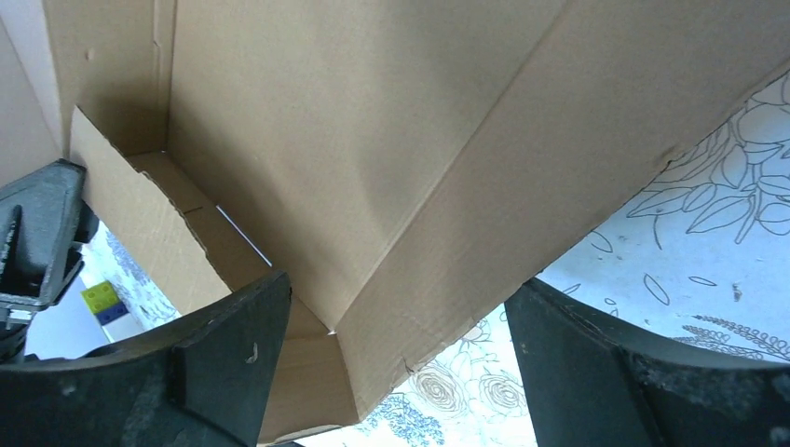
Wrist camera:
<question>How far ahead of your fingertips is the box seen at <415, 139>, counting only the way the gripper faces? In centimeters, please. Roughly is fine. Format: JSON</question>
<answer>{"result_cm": 5}</answer>
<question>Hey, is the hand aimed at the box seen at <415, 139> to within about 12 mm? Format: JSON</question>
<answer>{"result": false}</answer>
